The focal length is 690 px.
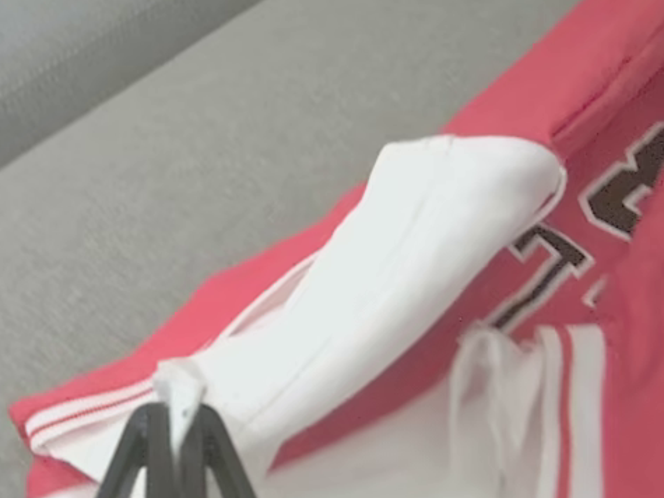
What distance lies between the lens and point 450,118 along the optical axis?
12.57 inches

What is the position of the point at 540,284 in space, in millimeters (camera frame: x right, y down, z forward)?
(64, 12, 236)

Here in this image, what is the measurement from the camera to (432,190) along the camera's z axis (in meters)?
0.174

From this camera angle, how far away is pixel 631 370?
20.7 centimetres

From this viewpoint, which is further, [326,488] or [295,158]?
[295,158]

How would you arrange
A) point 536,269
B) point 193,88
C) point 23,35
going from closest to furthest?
point 536,269 < point 193,88 < point 23,35

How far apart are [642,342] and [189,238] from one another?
0.153m

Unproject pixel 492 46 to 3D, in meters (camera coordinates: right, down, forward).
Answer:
(0.072, -0.093, 0.367)

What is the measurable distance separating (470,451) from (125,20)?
45.3cm

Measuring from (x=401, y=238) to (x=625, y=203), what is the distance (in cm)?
13.7

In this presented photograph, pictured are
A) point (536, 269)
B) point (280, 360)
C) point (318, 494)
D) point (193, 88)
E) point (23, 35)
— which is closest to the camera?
point (280, 360)

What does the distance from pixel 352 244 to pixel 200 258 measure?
102 millimetres

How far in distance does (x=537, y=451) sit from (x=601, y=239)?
95mm

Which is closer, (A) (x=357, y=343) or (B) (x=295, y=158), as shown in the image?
(A) (x=357, y=343)

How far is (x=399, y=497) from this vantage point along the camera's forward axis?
0.576 feet

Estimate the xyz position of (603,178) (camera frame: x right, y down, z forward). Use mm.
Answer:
(96, -24, 281)

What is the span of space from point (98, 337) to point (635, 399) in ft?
0.531

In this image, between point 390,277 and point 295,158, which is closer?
point 390,277

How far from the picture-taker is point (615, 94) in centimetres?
27.9

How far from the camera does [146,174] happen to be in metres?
0.303

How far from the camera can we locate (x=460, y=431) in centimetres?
19.0

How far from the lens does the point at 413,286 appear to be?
159 mm

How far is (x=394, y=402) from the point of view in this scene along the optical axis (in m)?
0.195
